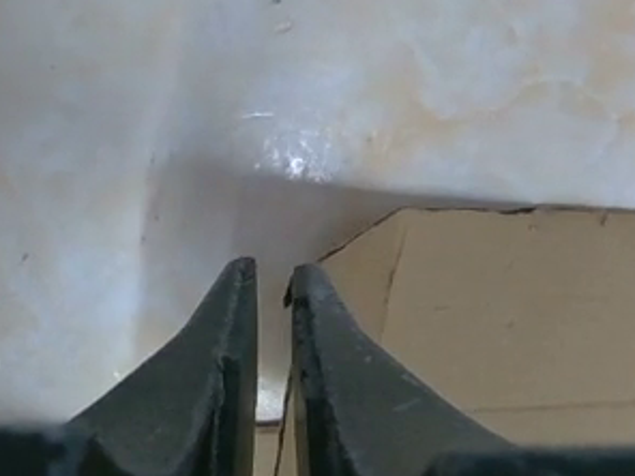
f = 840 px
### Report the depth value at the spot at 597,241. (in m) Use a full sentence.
The range from the camera to the spot at 597,241 is 0.240 m.

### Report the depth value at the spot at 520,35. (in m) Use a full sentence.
The range from the camera to the spot at 520,35 is 0.210 m.

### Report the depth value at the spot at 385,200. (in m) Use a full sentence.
The range from the camera to the spot at 385,200 is 0.209 m.

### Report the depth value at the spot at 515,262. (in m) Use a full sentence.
The range from the camera to the spot at 515,262 is 0.231 m.

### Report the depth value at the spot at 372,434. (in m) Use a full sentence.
The range from the camera to the spot at 372,434 is 0.079 m.

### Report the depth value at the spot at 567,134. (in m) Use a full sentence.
The range from the camera to the spot at 567,134 is 0.225 m.

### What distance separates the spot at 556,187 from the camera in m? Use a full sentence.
Relative to the camera, the spot at 556,187 sits at a depth of 0.229 m.

